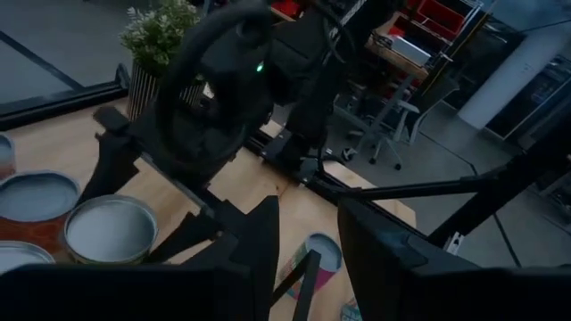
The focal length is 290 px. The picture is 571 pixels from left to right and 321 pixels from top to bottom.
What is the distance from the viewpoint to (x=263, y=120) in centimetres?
30.5

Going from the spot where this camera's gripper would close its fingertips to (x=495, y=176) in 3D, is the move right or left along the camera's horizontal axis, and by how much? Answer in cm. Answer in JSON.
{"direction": "right", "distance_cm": 36.4}

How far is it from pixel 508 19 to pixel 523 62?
69.1cm

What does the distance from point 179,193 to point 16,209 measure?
23.6 cm

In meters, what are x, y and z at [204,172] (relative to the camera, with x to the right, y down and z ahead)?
(-0.073, 0.008, 0.256)

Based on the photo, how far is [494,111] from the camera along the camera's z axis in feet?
15.67

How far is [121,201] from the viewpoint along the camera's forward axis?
0.26 meters

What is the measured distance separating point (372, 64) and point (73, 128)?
9.126 feet

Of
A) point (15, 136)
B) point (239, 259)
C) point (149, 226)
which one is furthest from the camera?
point (15, 136)

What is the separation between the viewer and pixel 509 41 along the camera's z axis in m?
4.34

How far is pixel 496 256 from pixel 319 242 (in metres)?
2.87

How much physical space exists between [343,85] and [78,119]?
1.576 ft

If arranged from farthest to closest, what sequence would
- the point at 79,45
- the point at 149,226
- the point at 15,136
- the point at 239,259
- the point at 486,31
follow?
1. the point at 486,31
2. the point at 79,45
3. the point at 15,136
4. the point at 149,226
5. the point at 239,259

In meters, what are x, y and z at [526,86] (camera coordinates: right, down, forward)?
(3.806, -1.214, 4.538)

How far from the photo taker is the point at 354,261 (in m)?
0.09

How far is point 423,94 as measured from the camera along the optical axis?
2.95 meters

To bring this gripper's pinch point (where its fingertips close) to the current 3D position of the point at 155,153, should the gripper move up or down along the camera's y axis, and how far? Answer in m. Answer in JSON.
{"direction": "up", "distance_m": 0.028}

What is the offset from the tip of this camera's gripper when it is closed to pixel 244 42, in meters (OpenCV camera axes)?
(-0.042, -0.110, 0.106)

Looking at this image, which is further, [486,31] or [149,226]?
[486,31]

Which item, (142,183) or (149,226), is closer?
(149,226)

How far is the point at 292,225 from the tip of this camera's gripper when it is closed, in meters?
0.45

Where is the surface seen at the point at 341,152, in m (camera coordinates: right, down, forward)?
(0.523, -0.109, 2.819)

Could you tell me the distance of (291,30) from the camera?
33.0 cm

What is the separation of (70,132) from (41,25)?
2.53 metres

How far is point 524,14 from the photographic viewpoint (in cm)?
415.4

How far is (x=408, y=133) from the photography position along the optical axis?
3.19m

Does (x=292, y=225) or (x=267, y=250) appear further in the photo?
(x=292, y=225)
